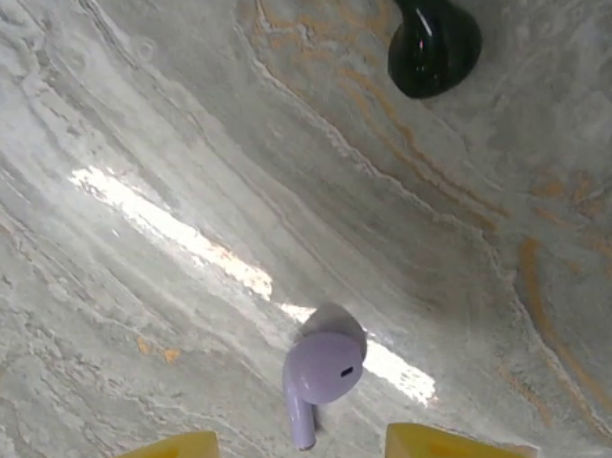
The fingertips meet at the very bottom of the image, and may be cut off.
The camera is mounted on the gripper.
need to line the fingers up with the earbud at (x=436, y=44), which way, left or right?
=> From the hand's current position, the earbud at (x=436, y=44) is to the right.
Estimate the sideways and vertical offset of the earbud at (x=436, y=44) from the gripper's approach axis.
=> The sideways and vertical offset from the gripper's axis to the earbud at (x=436, y=44) is 2.2 cm right and 6.4 cm up.
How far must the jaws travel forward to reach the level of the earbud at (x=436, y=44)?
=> The axial distance from the jaws to the earbud at (x=436, y=44) is 2.5 cm.
